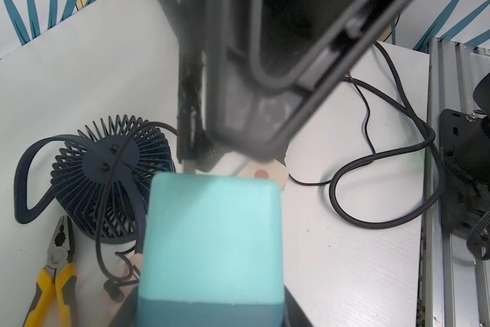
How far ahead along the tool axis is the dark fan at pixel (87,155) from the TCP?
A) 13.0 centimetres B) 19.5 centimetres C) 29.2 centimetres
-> B
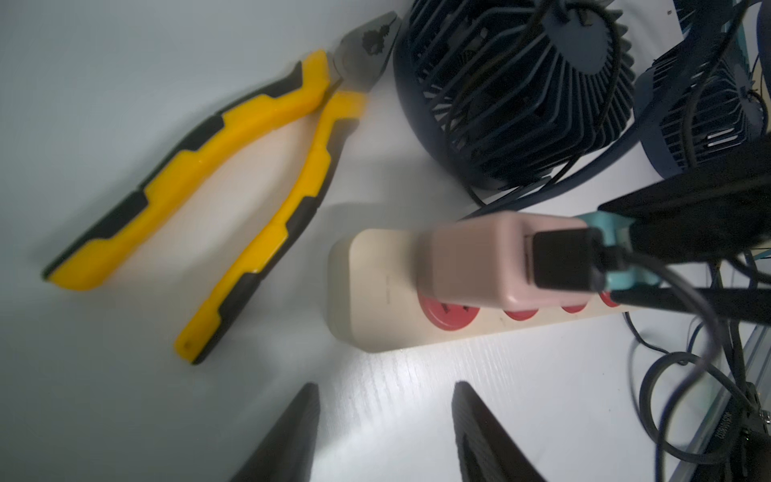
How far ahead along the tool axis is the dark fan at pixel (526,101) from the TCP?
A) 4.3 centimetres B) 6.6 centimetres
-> B
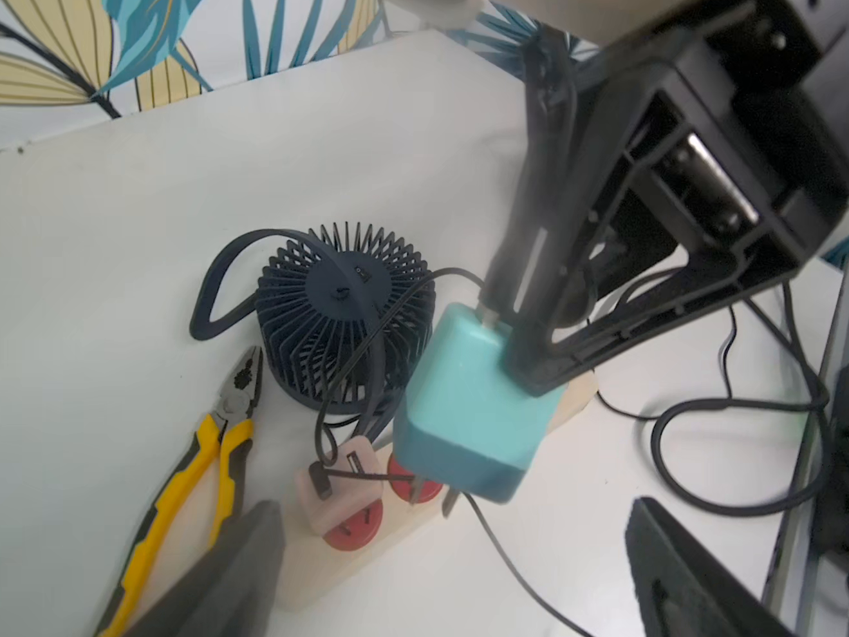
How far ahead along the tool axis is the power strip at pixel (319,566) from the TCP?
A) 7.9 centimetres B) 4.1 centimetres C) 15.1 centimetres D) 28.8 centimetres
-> A
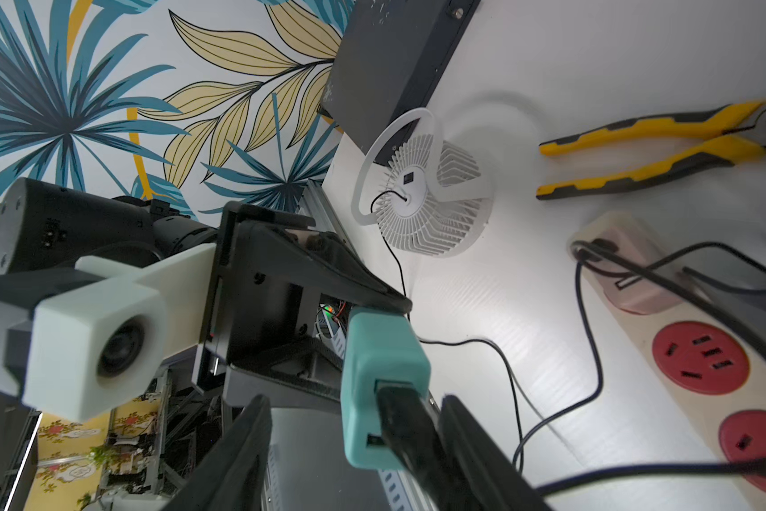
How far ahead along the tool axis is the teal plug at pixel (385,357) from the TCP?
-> 0.8 centimetres
